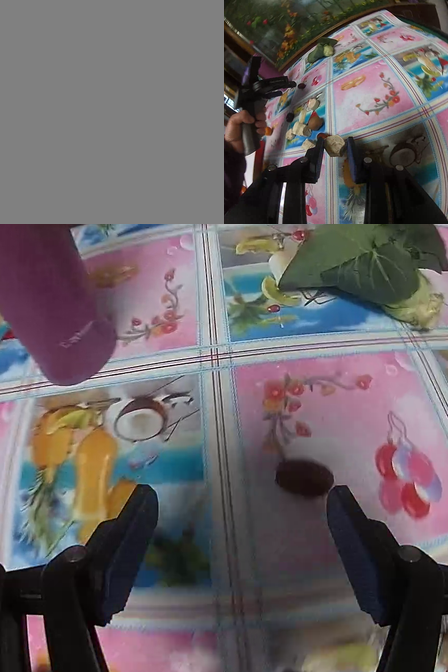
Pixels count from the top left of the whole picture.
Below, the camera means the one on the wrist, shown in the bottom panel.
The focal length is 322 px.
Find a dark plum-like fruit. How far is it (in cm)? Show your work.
Position in the image: (304, 477)
Edges: (275, 476), (334, 481)
Size in the image = √((334 − 275)² + (481 − 476)²) = 59 px
True size ≈ 3.1 cm
Depth = focal length × true size / size in the image = 322 × 3.1 / 59 = 16.9 cm
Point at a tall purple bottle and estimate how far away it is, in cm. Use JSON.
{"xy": [6, 226], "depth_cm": 10.4}
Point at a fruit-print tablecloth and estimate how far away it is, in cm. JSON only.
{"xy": [349, 377], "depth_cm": 19.3}
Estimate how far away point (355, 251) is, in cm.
20.1
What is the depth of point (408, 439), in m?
0.168
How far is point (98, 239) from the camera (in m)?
0.271
